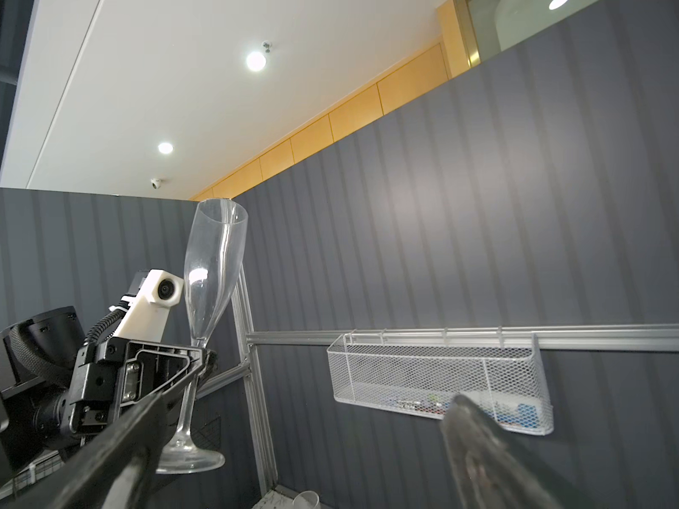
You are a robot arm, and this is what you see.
Say how far the spot at pixel (x=232, y=212) is from the spot at pixel (x=178, y=405). Give it in centimetres.

16.5 centimetres

From the camera, how far is the spot at pixel (x=482, y=455), in centimetres?

8.3 centimetres

The spot at pixel (x=178, y=405) or the spot at pixel (x=425, y=482), farther from camera?

the spot at pixel (x=425, y=482)

How much further from the lens than the spot at pixel (x=232, y=212) is the spot at pixel (x=85, y=216), in centimetres?

38.6 centimetres

Depth-wise, the spot at pixel (x=255, y=348) or the spot at pixel (x=174, y=359): which comes first?

the spot at pixel (x=174, y=359)

distance from the spot at pixel (x=174, y=359) to the spot at pixel (x=255, y=348), in centimetres?

80.4 centimetres

Compute the norm of the vector from the spot at pixel (x=482, y=455) to the spot at pixel (x=425, y=482). Give it in centimetres.

77.9 centimetres

